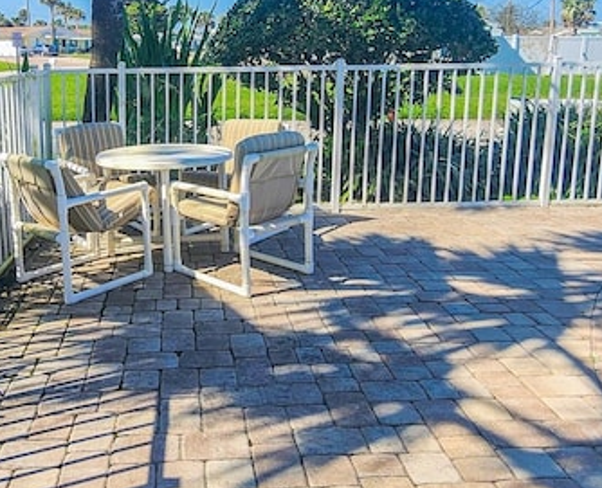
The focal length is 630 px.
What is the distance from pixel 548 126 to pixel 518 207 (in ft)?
2.66

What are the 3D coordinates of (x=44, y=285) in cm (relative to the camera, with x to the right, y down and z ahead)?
(-165, 27, 393)

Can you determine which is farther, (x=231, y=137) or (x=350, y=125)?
(x=350, y=125)

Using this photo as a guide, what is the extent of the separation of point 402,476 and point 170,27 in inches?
197

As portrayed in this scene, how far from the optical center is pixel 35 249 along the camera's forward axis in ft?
15.4

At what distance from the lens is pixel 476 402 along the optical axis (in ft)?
9.35

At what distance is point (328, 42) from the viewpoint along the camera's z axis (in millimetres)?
6556

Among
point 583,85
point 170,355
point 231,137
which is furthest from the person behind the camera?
point 583,85

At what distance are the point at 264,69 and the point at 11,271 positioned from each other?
286 centimetres

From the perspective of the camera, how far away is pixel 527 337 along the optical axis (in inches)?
138

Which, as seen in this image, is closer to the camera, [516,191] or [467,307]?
[467,307]

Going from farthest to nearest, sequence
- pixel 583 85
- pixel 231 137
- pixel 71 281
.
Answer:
pixel 583 85 > pixel 231 137 > pixel 71 281

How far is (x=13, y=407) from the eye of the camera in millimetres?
2566

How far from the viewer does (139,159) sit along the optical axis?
4095mm

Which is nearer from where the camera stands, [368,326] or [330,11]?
[368,326]

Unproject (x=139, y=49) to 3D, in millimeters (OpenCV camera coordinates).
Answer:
(-1613, -1951, 5992)

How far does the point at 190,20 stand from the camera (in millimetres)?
6154

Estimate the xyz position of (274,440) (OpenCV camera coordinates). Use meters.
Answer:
(-0.11, 0.71, 2.47)

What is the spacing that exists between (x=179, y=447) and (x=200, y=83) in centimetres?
437

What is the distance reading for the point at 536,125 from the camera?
21.3ft

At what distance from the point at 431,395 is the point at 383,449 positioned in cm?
49

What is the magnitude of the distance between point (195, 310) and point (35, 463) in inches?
58.3

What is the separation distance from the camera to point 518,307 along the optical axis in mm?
3919
